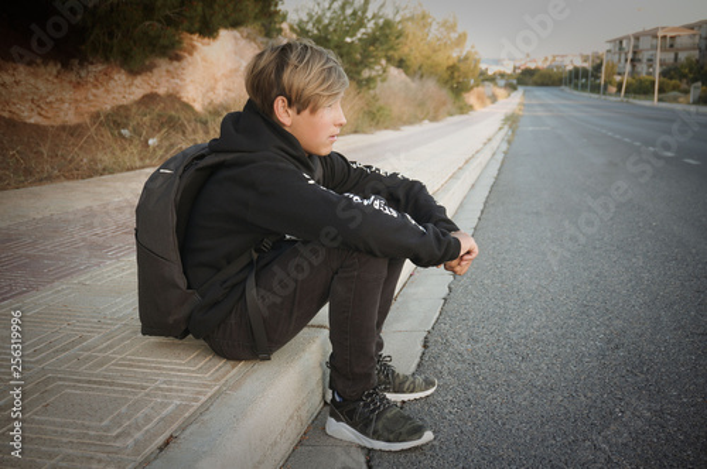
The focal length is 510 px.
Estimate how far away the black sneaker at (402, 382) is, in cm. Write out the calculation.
Edge pixels: (377, 359), (436, 389)
Actual size across the view ≈ 28.7 cm
Size in pixels = sqrt((436 - 377)^2 + (389 - 359)^2) = 66 px
Distance from the camera = focal length * actual size / size in pixels = 510 * 28.7 / 66 = 221.8 cm
